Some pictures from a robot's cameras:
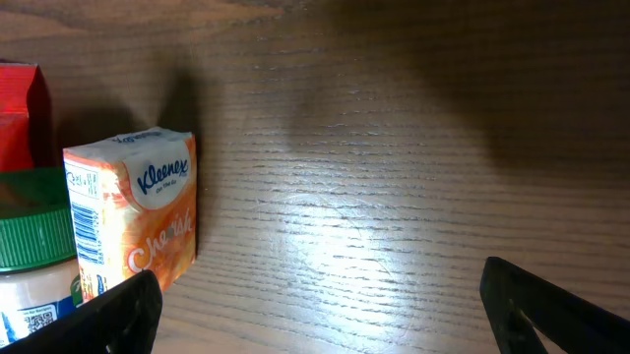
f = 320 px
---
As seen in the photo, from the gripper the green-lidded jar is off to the left.
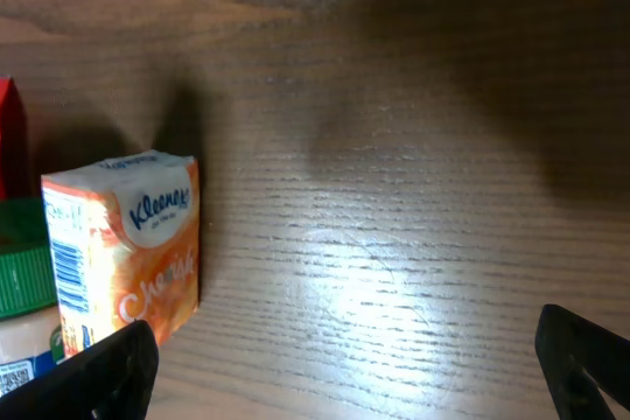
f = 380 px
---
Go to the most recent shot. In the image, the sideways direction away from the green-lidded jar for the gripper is right.
